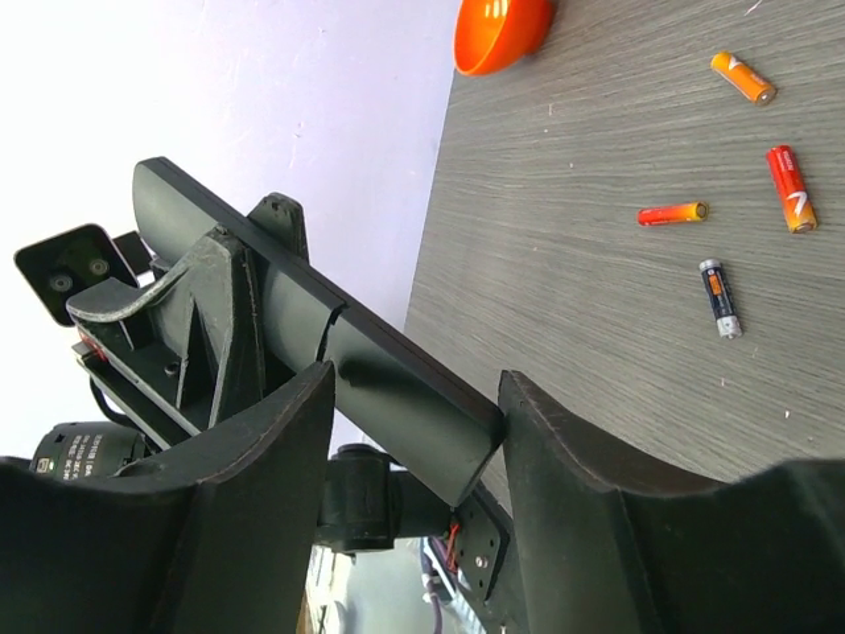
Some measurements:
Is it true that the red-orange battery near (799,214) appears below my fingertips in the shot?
no
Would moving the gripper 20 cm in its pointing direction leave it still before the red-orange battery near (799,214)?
no
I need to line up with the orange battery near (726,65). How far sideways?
16.1 cm to the right
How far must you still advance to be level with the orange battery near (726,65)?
19.4 cm
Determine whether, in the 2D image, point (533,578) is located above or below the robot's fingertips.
below
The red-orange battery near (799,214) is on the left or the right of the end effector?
right
